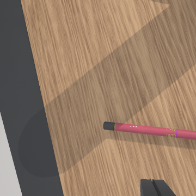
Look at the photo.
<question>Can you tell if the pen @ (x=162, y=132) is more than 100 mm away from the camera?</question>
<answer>yep</answer>
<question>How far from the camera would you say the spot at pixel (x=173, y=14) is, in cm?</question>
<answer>18.9 cm</answer>
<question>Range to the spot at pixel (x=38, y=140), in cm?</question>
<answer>21.2 cm</answer>
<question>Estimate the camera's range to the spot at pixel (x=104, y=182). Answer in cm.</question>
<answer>18.7 cm</answer>
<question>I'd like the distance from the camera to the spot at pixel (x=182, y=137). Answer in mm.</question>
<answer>167 mm</answer>
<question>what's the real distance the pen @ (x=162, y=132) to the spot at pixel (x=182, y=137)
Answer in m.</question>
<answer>0.019 m</answer>
